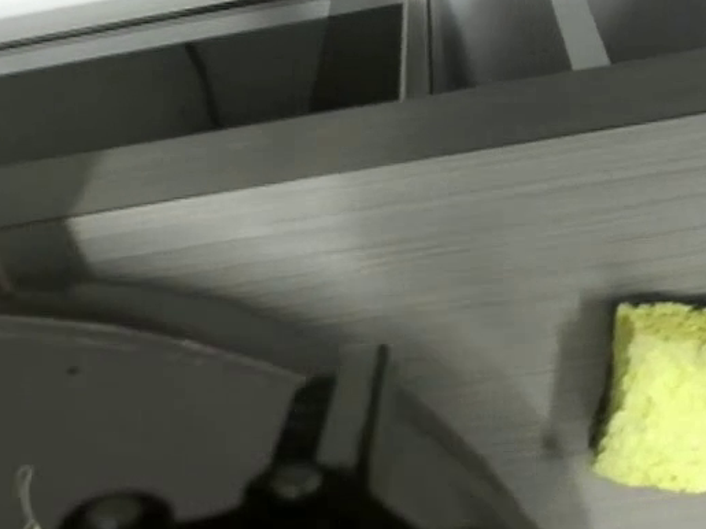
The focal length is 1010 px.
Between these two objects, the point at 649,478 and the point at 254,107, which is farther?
the point at 254,107

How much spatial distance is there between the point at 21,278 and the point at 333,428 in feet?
0.61

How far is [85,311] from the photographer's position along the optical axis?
248 mm

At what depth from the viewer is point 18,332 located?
0.24 m

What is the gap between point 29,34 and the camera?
65.8cm

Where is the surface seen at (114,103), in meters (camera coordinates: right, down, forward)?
(-0.121, -0.083, 0.533)

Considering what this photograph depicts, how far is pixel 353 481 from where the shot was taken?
0.391ft

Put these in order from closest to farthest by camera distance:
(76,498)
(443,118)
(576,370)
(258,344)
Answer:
(258,344) < (443,118) < (576,370) < (76,498)

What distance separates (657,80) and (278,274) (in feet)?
0.39

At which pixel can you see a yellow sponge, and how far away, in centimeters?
[697,398], 28.3 centimeters

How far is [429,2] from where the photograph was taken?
559 mm

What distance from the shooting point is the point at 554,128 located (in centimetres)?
26.1

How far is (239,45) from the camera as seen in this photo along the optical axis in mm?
558

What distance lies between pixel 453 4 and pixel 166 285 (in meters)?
0.44

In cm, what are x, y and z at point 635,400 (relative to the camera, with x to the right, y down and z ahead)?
(8.2, 4.0, 28.5)

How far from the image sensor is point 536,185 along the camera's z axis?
265 mm

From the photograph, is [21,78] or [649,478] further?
[21,78]

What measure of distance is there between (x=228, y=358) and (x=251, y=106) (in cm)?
26.8
